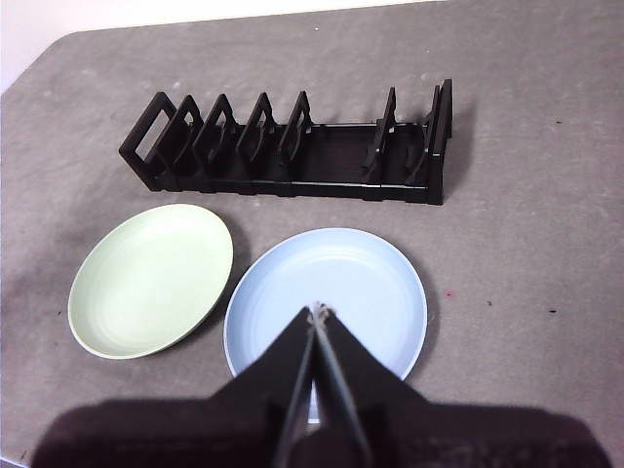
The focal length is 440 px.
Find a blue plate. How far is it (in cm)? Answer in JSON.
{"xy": [349, 270], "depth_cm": 47.4}
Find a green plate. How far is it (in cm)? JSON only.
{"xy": [152, 278], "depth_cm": 52.9}
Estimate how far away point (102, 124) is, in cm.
74.9
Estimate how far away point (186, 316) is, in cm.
48.8
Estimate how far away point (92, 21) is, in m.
0.96
